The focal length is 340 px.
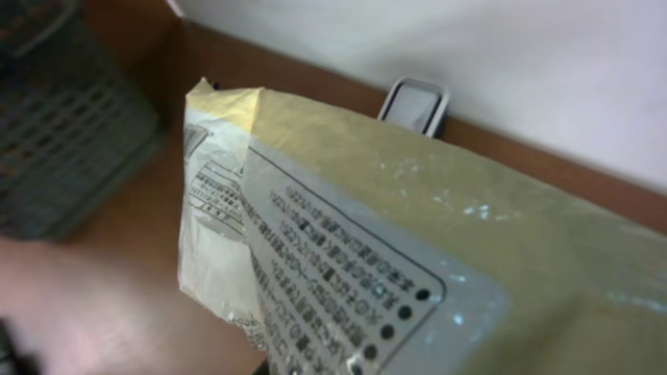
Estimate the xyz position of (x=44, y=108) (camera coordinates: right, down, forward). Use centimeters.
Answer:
(-44.7, -12.1, 52.3)

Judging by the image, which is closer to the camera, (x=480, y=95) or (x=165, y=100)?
(x=480, y=95)

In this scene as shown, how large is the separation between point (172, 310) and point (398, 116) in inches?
18.13

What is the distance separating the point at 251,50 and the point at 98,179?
443mm

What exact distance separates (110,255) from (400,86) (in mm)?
586

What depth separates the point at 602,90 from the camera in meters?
0.381

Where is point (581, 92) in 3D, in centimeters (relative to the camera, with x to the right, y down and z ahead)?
(29.9, -11.2, 39.9)

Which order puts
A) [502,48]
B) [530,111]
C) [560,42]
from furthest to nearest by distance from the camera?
1. [530,111]
2. [502,48]
3. [560,42]

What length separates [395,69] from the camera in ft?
1.911

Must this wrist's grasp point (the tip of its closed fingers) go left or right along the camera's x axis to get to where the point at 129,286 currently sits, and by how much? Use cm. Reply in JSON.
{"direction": "left", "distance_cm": 33.9}

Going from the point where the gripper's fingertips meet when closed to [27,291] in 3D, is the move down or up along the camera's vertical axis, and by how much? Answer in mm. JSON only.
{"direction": "down", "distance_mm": 159}

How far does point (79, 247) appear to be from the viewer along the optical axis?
0.640 m

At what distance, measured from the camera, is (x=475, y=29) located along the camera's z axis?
425 millimetres

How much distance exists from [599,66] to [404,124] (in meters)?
0.233

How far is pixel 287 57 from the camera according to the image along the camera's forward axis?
768 mm

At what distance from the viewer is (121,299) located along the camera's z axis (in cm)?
55.8

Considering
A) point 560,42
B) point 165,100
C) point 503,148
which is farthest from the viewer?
point 165,100

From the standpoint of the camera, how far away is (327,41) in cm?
64.1

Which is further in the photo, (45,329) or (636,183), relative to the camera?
(45,329)

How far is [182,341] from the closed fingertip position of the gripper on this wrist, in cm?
49.4

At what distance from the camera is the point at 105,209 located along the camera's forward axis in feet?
2.210

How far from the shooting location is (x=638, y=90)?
0.358 metres

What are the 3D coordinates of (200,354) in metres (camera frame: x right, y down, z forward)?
(-0.185, 0.240, 0.478)

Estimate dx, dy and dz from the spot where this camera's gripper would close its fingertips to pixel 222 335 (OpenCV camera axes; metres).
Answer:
(-0.155, 0.180, 0.388)

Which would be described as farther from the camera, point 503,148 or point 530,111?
point 503,148

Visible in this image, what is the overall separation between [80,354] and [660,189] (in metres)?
0.864

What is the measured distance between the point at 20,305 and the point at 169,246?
0.989ft
